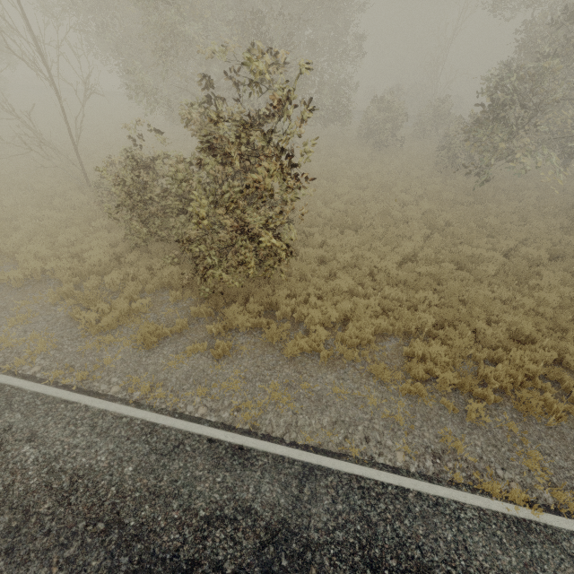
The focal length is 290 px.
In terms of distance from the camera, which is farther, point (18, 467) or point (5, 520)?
point (18, 467)

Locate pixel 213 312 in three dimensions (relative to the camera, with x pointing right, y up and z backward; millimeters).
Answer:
(-1958, -685, -7688)

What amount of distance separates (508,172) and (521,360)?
710 inches

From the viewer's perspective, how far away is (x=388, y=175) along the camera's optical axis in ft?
57.3

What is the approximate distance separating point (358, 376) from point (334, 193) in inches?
426

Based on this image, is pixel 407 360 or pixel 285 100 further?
pixel 407 360

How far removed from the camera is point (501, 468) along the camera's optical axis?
538cm

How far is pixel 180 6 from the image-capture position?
11.4 m

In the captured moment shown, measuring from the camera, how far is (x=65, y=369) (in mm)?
6480

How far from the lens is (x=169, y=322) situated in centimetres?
775

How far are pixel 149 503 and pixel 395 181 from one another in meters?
17.5

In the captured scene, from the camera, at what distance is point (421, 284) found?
9.09 m

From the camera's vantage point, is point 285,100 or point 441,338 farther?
point 441,338

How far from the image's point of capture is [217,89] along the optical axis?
1600cm

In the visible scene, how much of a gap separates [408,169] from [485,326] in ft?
44.8

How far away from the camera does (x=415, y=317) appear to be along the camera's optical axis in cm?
794

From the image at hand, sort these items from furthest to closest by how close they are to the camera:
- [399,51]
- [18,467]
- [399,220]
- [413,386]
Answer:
[399,51], [399,220], [413,386], [18,467]

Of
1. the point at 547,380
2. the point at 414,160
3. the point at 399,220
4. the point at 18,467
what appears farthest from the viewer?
the point at 414,160

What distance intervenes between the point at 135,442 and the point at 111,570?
5.63 ft

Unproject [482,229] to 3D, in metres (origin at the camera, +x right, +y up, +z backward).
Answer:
(8.93, 2.65, -13.13)

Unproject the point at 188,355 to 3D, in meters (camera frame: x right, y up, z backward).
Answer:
(-2.36, -1.65, -6.91)

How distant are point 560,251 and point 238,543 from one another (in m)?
14.1

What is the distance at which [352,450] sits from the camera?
17.3 ft
